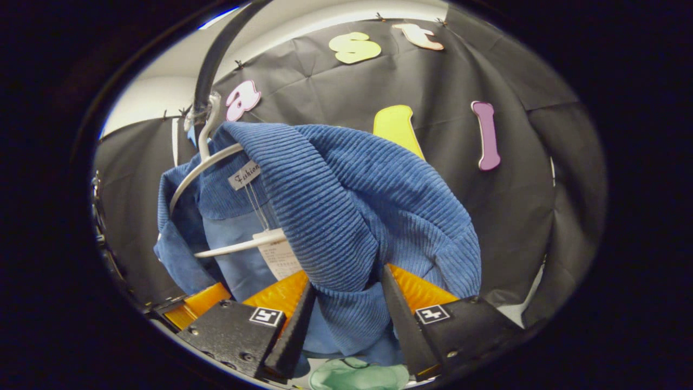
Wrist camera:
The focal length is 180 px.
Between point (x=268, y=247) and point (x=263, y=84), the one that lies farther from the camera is point (x=263, y=84).
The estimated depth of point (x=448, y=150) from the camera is 0.490 m.
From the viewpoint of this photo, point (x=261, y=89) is 0.507 m away.
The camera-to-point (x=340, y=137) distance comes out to 0.110 m.
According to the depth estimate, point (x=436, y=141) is 0.489 m from the camera.
